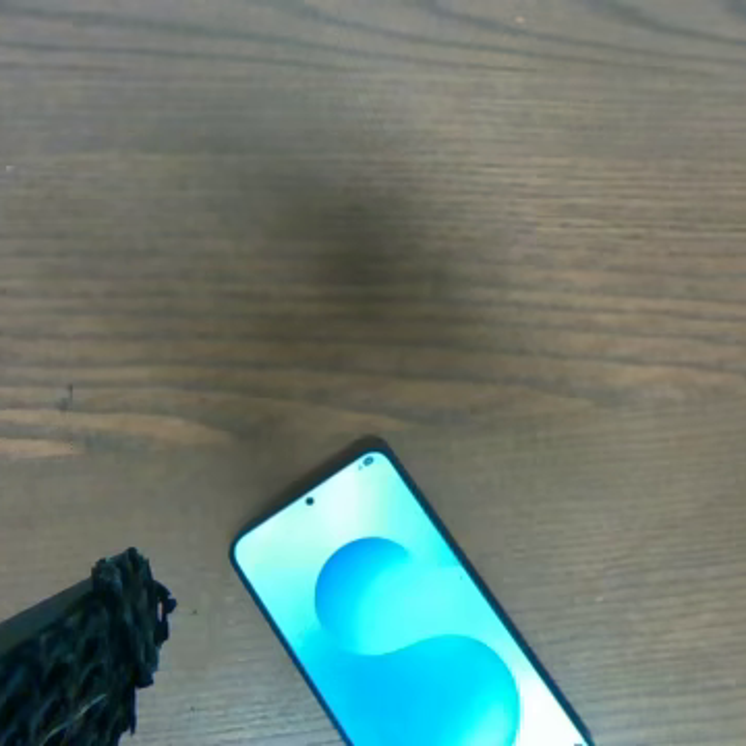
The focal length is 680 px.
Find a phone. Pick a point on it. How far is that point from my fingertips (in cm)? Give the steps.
Where the fingertips would meet: pixel (469, 612), depth ≈ 9.5 cm
Phone: pixel (425, 676), depth ≈ 25.9 cm
Ahead = object depth - fingertip depth = 25.9 - 9.5 = 16.4 cm
Right of the fingertips ≈ -1.8 cm
Down from the fingertips ≈ 8.3 cm
Distance = √(ahead² + right² + down²) = √(16.4² + (-1.8)² + 8.3²) = 18.5 cm
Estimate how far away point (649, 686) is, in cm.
27.8
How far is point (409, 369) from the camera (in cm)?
30.4
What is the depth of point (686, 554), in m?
0.297
